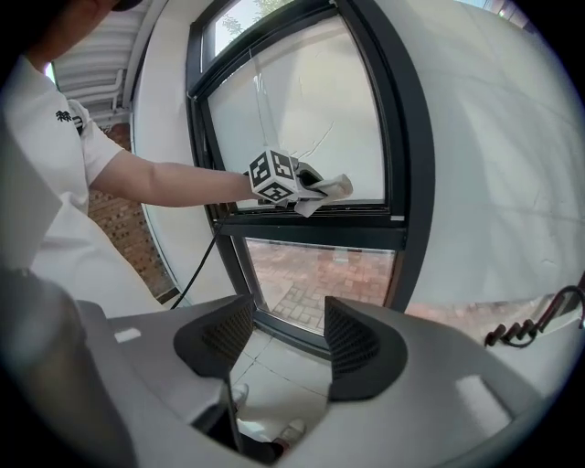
Operator: Could you estimate how far the cloth at (330,192) is from the camera? No need to be exact.
Robot: about 13 inches
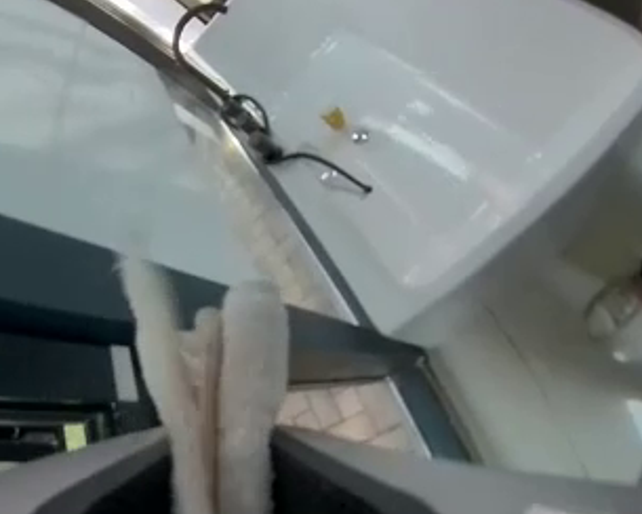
Operator: Could you estimate how far the folds at (228,369) is from the camera? No need to be exact.
Robot: about 4 inches
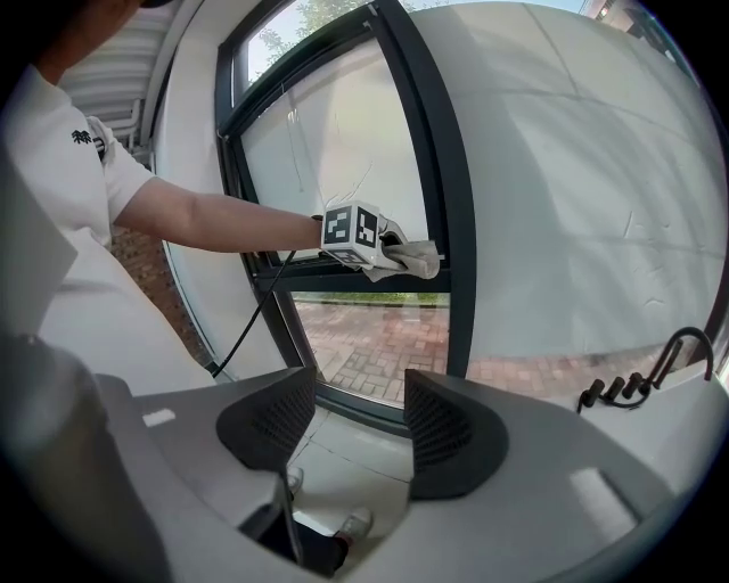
Operator: Could you estimate how far point (336,394) is from the camera? No need to be exact.
Robot: about 36 inches
